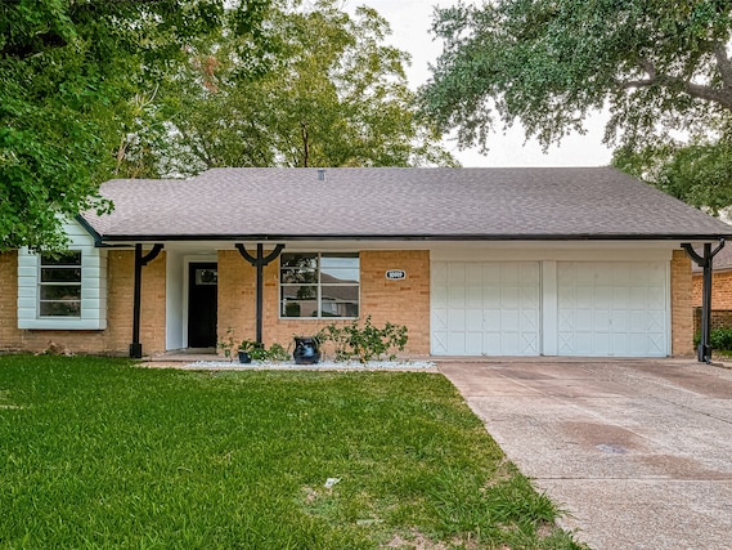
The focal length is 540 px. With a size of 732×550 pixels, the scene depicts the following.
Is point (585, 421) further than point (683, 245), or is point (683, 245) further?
point (683, 245)

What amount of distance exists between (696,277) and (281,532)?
20.9 meters

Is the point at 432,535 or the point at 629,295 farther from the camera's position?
the point at 629,295

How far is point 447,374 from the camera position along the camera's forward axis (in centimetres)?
915

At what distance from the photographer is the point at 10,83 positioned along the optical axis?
22.4 feet

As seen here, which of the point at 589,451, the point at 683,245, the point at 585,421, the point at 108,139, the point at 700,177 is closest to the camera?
the point at 589,451

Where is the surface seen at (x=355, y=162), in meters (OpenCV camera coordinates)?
(-0.48, -5.16, 25.11)

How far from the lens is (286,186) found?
1446cm

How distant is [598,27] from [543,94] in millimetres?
1520

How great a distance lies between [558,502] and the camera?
333 centimetres

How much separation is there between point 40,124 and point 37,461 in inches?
195

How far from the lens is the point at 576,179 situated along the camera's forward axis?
14689mm

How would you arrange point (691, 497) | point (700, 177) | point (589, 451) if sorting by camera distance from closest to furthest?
point (691, 497)
point (589, 451)
point (700, 177)

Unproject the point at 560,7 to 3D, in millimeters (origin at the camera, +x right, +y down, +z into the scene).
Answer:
(3748, -5164, 10532)

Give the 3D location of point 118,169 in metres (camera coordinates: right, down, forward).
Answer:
(-10.52, -4.49, 23.08)

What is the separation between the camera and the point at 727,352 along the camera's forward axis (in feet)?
44.0

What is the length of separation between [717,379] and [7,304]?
14.0 metres

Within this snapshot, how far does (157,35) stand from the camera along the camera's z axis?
32.1 feet

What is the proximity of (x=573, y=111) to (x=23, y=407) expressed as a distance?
12.0 meters

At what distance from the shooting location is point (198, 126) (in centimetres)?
2386

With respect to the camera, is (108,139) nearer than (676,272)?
Yes

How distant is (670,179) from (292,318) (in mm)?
24648

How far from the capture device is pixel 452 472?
150 inches
